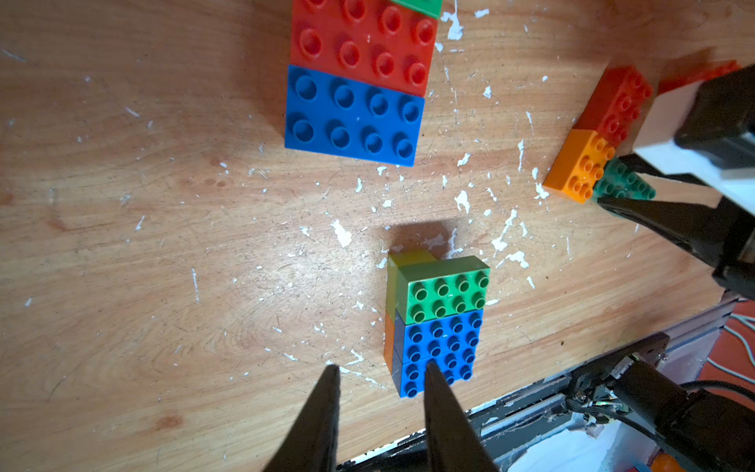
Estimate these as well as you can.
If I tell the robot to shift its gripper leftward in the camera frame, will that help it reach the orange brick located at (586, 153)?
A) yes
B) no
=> B) no
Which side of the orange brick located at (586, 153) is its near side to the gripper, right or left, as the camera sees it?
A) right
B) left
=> B) left
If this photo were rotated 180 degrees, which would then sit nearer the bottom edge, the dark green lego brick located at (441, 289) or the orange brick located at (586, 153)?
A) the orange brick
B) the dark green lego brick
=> A) the orange brick
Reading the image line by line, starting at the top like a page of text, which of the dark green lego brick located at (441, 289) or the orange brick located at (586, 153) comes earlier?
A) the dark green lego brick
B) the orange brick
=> B) the orange brick
